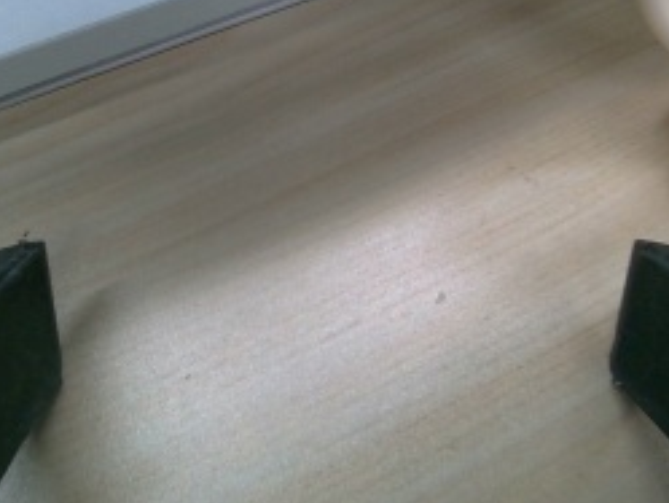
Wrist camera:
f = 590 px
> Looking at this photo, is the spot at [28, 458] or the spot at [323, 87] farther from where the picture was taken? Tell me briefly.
The spot at [323, 87], I'd say.
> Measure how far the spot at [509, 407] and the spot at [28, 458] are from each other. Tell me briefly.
Looks like 77 mm.
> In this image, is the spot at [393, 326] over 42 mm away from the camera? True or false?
True
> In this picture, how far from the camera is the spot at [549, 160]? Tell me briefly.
The depth is 121 mm.
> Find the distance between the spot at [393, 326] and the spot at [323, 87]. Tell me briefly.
Approximately 54 mm.
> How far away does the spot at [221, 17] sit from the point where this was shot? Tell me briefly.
That's 119 mm.
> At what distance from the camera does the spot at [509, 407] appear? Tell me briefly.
About 99 mm from the camera.
